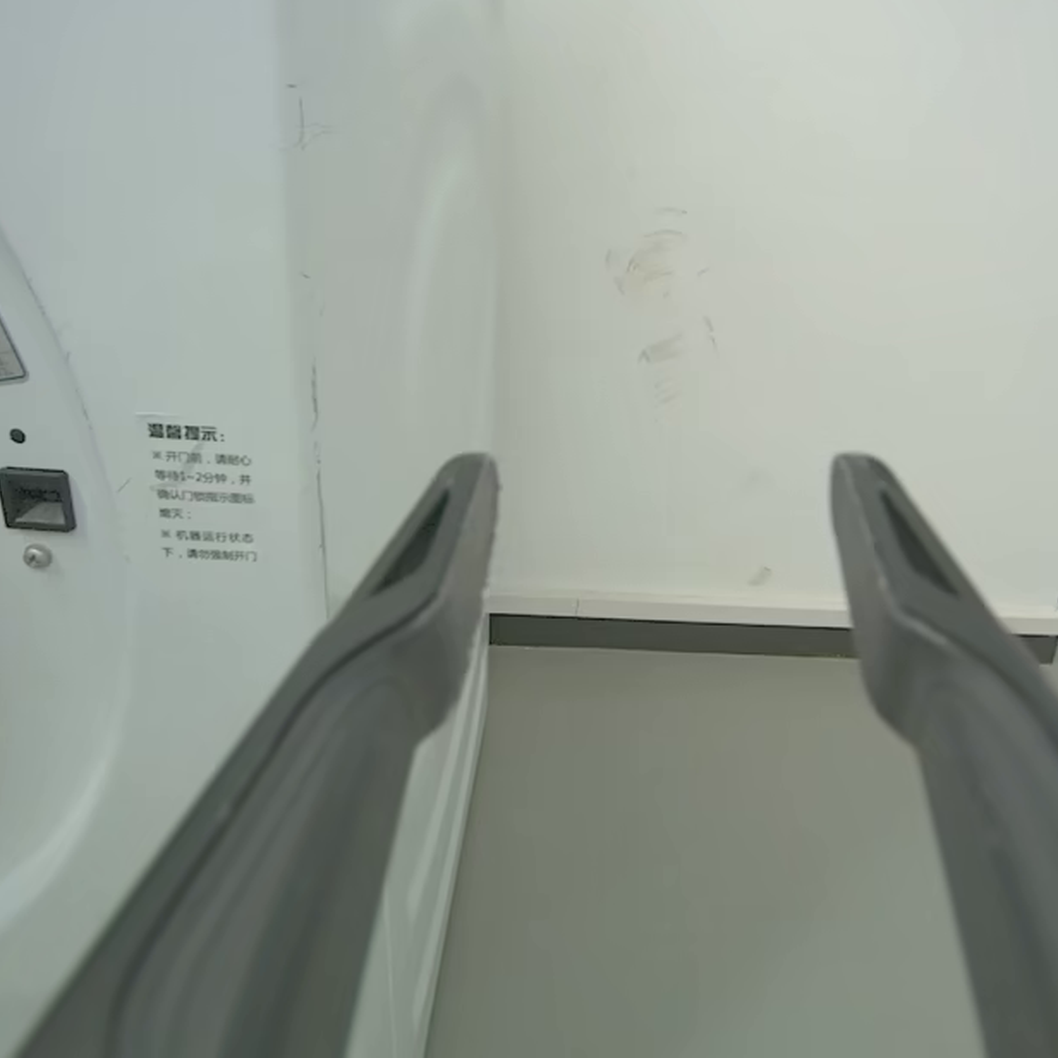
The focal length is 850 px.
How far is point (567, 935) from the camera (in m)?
0.679
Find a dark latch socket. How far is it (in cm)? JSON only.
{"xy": [31, 488], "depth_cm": 28.5}
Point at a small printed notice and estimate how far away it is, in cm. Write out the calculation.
Position in the image: (200, 468)
Edges: (152, 492), (258, 486)
Apparent size = √((258 - 152)² + (492 - 486)²) = 106 px
Actual size ≈ 3.4 cm
Distance from the camera = focal length × actual size / apparent size = 850 × 3.4 / 106 = 27.3 cm
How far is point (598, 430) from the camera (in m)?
0.942
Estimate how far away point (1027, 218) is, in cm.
86.7
